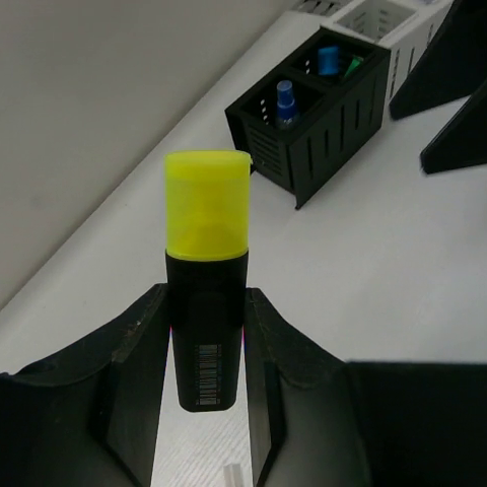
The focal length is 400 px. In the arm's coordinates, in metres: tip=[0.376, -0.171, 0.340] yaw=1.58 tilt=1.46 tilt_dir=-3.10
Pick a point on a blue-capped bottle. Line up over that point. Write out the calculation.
Blue-capped bottle: at (286, 103)
Going straight down, the gripper lands at: (205, 294)
Gap right in the picture ≈ 0.039 m
Gap up in the picture ≈ 0.327 m
Picture right, in the arm's axes = (cos(yaw), sin(yaw)) = (cos(1.58), sin(1.58)) = (-0.009, 1.000)
Picture up, in the arm's axes = (-sin(yaw), cos(yaw)) = (-1.000, -0.009)
Move = gap right · picture right + gap up · picture up = 0.039 · (-0.009, 1.000) + 0.327 · (-1.000, -0.009) = (-0.327, 0.036) m
Goal = tip + move = (0.376, -0.171) + (-0.327, 0.036) = (0.049, -0.135) m
Length of the move = √((-0.327)² + 0.036²) = 0.329 m
Already lined up (within 0.02 m)? 0.329 ≥ 0.02, so no
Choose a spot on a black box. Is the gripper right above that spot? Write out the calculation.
Black box: at (342, 107)
Going straight down, the gripper lands at: (205, 294)
Gap right in the picture ≈ 0.103 m
Gap up in the picture ≈ 0.334 m
Picture right, in the arm's axes = (cos(yaw), sin(yaw)) = (cos(1.58), sin(1.58)) = (-0.009, 1.000)
Picture up, in the arm's axes = (-sin(yaw), cos(yaw)) = (-1.000, -0.009)
Move = gap right · picture right + gap up · picture up = 0.103 · (-0.009, 1.000) + 0.334 · (-1.000, -0.009) = (-0.335, 0.100) m
Goal = tip + move = (0.376, -0.171) + (-0.335, 0.100) = (0.041, -0.071) m
Length of the move = √((-0.335)² + 0.100²) = 0.350 m
Lined up (within 0.02 m)? 0.350 ≥ 0.02, so no
